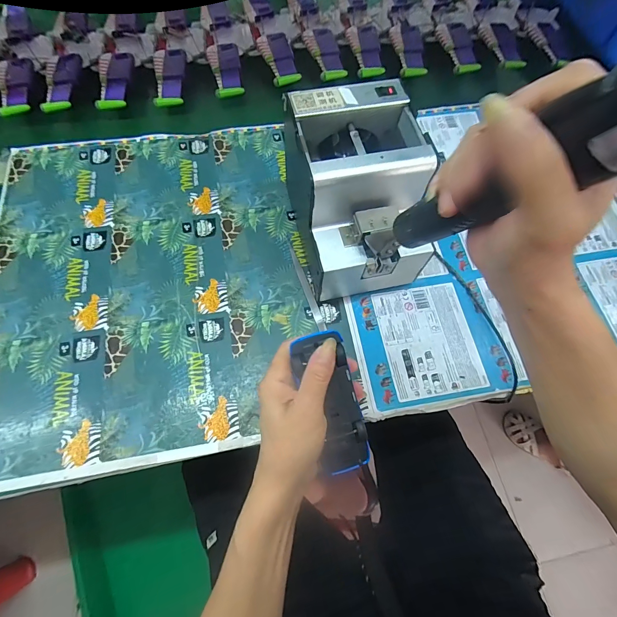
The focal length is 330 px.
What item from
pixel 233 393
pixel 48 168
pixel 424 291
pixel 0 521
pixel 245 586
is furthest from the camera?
pixel 0 521

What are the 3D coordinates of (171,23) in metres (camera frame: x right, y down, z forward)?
(-0.235, -0.489, 0.565)

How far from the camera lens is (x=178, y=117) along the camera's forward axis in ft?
1.846

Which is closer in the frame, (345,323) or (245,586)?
(245,586)

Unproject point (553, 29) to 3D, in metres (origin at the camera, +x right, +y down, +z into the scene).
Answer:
(0.464, -0.529, 0.626)

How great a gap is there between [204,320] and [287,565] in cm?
25.7

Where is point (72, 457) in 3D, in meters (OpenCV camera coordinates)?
(-0.237, 0.150, 0.332)

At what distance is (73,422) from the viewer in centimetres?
34.4

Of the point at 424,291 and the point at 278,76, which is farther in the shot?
the point at 278,76

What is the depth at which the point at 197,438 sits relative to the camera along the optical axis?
344 mm

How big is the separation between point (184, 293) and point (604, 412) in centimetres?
41.3

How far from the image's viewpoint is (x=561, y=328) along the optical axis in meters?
0.220

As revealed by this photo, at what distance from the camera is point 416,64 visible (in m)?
0.563

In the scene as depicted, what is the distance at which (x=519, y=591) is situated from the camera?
1.274 ft

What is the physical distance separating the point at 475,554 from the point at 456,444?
0.146 m

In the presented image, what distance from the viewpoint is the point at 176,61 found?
0.534 metres

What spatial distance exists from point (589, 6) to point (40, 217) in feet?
3.399

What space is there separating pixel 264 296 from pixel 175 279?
0.113 metres

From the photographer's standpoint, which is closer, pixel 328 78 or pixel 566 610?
pixel 328 78

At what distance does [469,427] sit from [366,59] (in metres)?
1.065

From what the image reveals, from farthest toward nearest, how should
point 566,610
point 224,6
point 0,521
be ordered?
point 0,521, point 566,610, point 224,6

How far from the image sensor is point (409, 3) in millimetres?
621

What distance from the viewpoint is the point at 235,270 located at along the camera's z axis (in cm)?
42.1
